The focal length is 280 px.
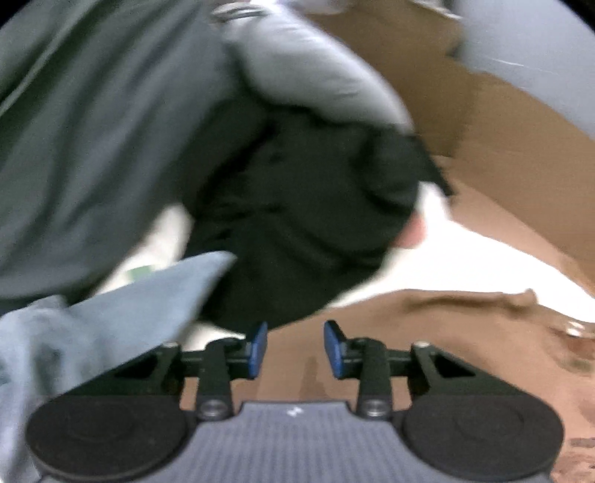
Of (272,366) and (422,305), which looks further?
(422,305)

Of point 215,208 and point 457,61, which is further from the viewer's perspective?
point 457,61

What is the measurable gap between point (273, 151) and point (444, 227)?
0.210 metres

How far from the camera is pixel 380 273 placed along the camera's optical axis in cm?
25.2

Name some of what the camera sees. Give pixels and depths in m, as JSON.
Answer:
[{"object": "black garment", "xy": [305, 208], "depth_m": 0.233}, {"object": "blue denim", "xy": [123, 316], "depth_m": 0.219}]

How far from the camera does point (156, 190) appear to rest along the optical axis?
0.259 m

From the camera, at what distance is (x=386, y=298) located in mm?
238

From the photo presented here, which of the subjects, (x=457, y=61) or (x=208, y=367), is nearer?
(x=208, y=367)

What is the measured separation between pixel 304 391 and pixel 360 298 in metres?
0.094

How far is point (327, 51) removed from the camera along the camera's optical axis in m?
0.228

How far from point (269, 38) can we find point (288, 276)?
0.832 feet

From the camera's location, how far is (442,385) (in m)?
0.067

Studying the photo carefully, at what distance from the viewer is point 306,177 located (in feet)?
0.779

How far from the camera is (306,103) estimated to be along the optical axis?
26.3 centimetres

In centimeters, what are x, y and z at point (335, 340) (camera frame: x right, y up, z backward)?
(1.7, -3.4, -11.0)

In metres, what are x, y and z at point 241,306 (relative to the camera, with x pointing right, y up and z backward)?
(-0.047, -0.042, -0.239)

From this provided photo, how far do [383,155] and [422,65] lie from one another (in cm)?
30.1

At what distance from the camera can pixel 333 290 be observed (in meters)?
0.238
